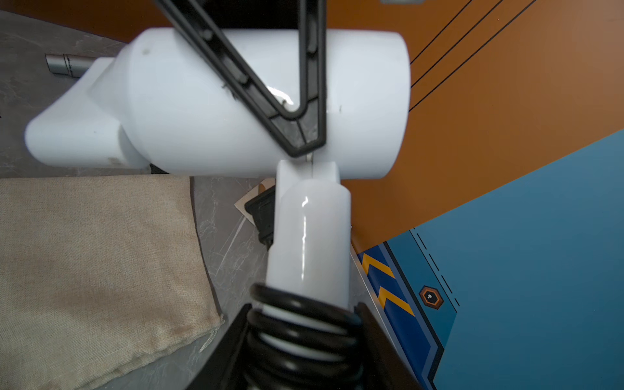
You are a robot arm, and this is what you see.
Of point (218,247) and point (404,102), the camera is closer to point (404,102).
The depth of point (433,27) is 41.4 cm.
In this photo, of point (394,214) and point (136,348), the more distant one is point (394,214).
